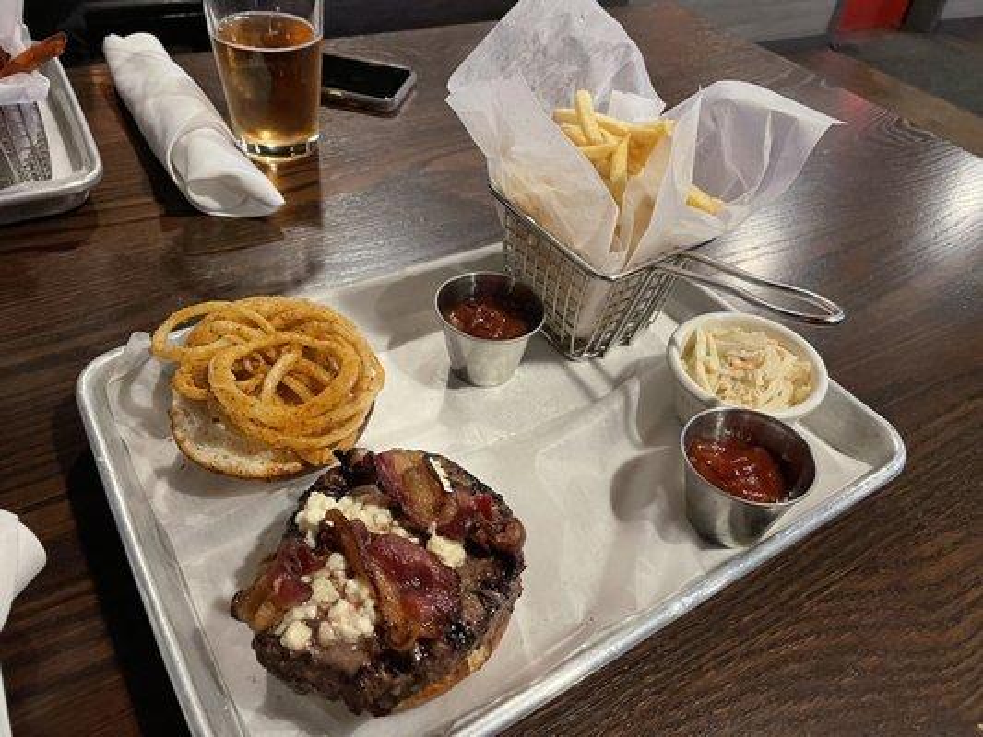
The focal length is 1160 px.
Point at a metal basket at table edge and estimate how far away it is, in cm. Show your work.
Position in the image: (618, 292)
Edges: (508, 269), (843, 314)
Size in pixels = √((843 - 508)² + (314 - 269)²) = 338 px
True size ≈ 18.2 cm
Depth = focal length × true size / size in pixels = 1160 × 18.2 / 338 = 62.5 cm
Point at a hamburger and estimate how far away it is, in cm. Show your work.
Position in the image: (388, 581)
Edges: (270, 669), (502, 500)
Size in pixels = √((502 - 270)² + (669 - 500)²) = 287 px
True size ≈ 11.7 cm
Depth = focal length × true size / size in pixels = 1160 × 11.7 / 287 = 47.3 cm
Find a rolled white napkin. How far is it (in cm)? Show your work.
Position in the image: (187, 131)
Edges: (111, 35), (255, 216)
Size in pixels = √((255 - 111)² + (216 - 35)²) = 231 px
True size ≈ 14.3 cm
Depth = focal length × true size / size in pixels = 1160 × 14.3 / 231 = 71.8 cm
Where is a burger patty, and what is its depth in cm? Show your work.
Position in the image: (432, 653)
Edges: (318, 690), (498, 494)
Size in pixels = √((498 - 318)² + (690 - 494)²) = 266 px
True size ≈ 10.5 cm
Depth = focal length × true size / size in pixels = 1160 × 10.5 / 266 = 45.8 cm
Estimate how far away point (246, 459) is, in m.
0.539
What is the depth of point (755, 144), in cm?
62.5
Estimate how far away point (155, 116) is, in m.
0.732
